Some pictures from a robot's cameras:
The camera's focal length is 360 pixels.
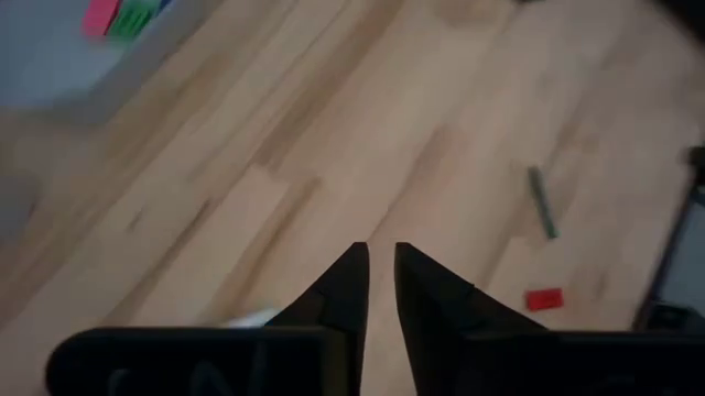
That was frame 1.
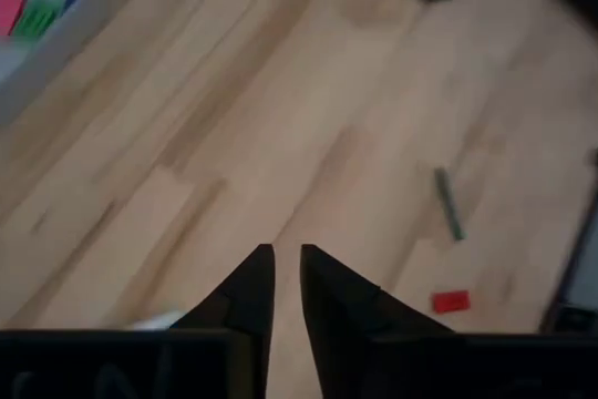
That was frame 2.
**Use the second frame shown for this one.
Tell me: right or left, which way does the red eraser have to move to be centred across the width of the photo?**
left

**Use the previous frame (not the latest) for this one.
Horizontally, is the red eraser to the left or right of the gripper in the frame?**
right

